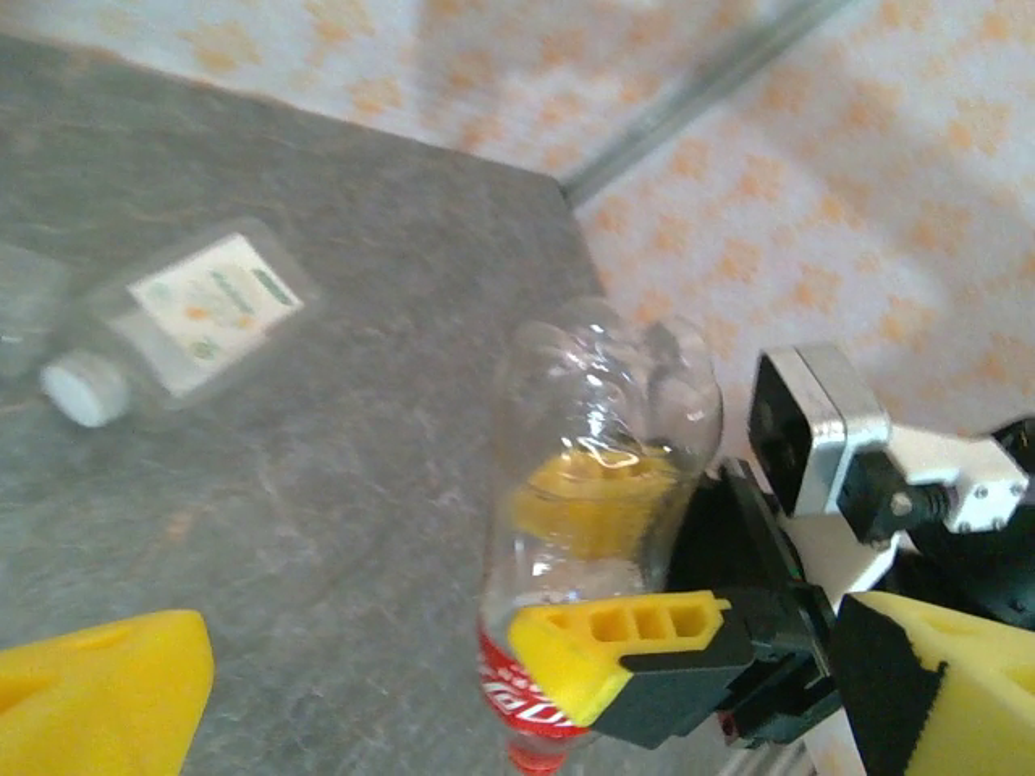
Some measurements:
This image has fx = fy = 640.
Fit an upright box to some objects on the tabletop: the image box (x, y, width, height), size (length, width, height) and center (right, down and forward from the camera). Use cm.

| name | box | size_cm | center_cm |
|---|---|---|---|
| clear bottle with white cap | [40, 218, 280, 210] | [15.9, 8.5, 5.3] | [-20.7, -3.5, 38.5] |

